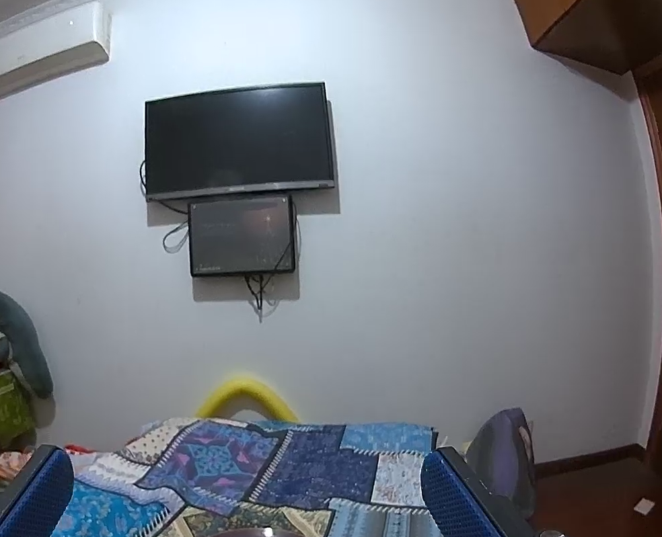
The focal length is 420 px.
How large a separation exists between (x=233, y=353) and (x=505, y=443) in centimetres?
113.8

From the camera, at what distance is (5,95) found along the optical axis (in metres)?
1.528

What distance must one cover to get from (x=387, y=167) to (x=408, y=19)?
76.5 centimetres

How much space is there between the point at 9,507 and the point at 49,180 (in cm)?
193.3

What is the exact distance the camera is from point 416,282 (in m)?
1.616

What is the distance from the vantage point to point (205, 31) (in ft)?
5.217

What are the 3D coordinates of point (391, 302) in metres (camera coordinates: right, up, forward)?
(0.235, -0.128, 1.608)

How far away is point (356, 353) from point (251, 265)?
0.526m

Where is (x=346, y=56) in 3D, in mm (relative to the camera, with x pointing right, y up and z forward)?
(105, 908, 1626)

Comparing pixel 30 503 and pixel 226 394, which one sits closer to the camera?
pixel 30 503

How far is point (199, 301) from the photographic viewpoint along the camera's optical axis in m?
1.561

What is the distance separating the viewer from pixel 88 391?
4.950ft

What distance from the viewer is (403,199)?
5.321 ft

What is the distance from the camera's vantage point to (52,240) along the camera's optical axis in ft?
4.991

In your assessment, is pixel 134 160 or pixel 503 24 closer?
pixel 134 160

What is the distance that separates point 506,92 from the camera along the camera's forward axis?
1673 millimetres

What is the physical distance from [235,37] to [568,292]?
1.808m

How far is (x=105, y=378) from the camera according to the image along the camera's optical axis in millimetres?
1519

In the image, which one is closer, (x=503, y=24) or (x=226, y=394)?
(x=226, y=394)

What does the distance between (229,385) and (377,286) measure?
69.5cm

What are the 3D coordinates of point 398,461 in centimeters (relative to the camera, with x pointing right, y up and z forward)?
(14.0, -35.5, 72.2)
